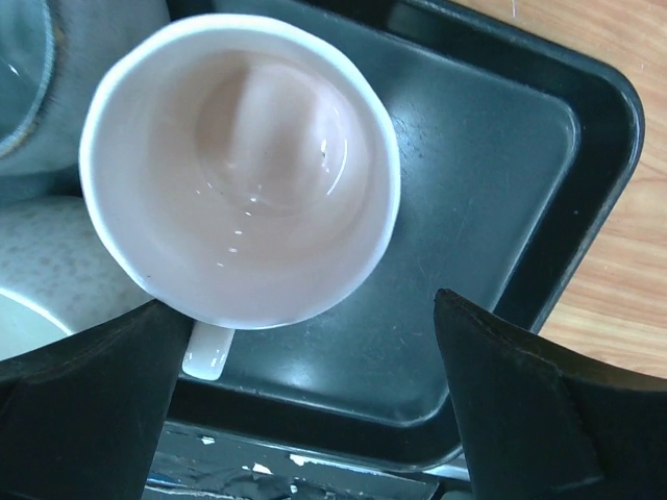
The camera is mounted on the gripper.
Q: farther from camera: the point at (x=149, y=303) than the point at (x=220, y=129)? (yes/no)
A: No
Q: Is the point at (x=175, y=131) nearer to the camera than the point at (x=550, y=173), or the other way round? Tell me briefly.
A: That would be the point at (x=175, y=131).
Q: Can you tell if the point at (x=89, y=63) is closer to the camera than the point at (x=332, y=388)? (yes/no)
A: Yes
